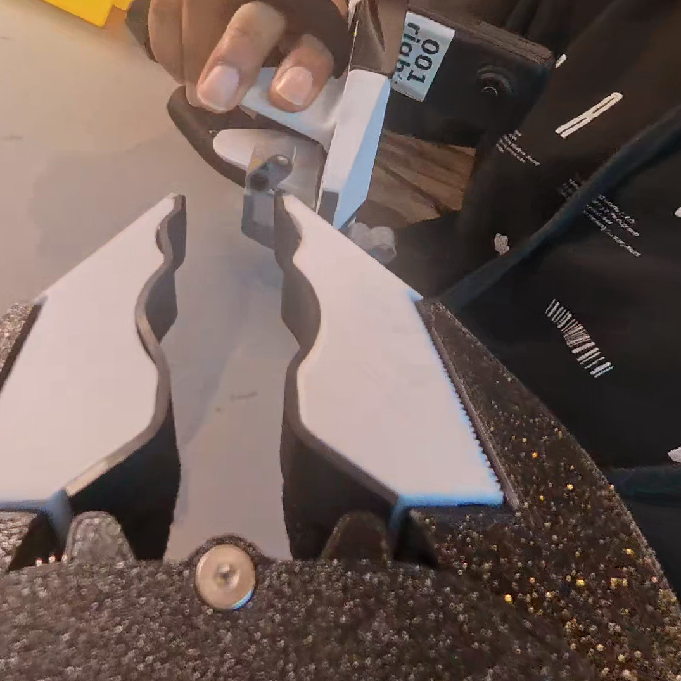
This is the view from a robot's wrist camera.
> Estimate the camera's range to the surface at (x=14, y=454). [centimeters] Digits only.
6.4
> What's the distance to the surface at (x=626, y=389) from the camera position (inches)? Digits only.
10.0
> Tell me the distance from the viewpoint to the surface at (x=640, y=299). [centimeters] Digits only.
25.7
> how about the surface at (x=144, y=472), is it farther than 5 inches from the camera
no
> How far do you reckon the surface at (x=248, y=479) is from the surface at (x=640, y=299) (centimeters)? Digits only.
18.9
